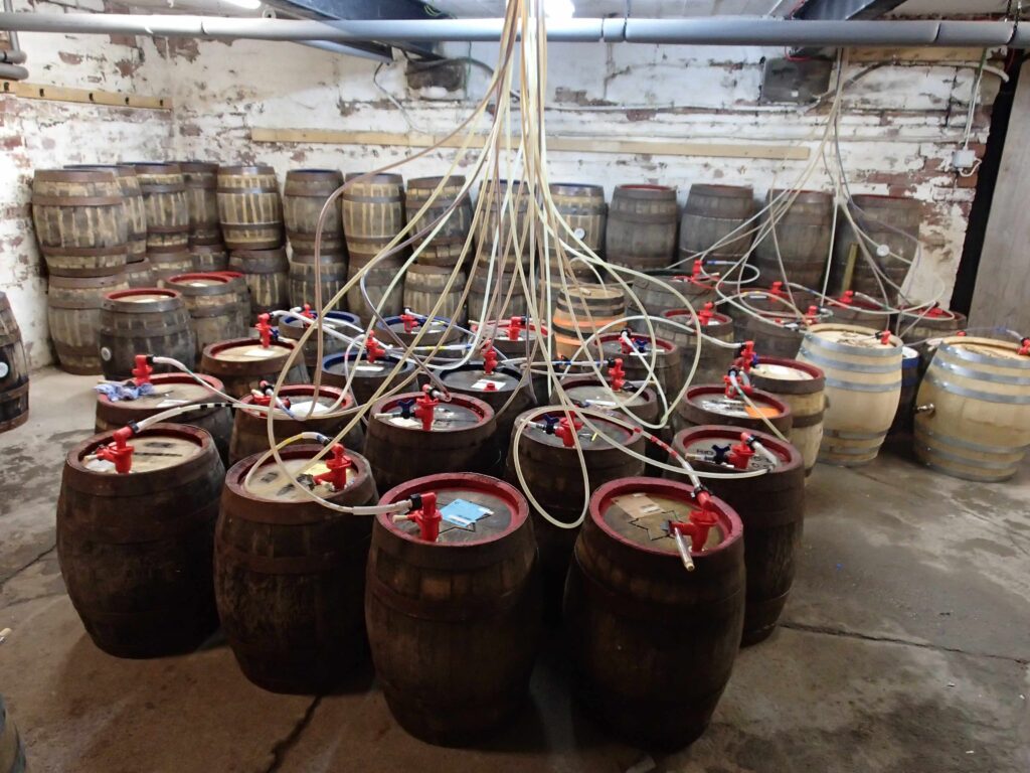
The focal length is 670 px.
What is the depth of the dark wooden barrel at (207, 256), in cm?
574.6
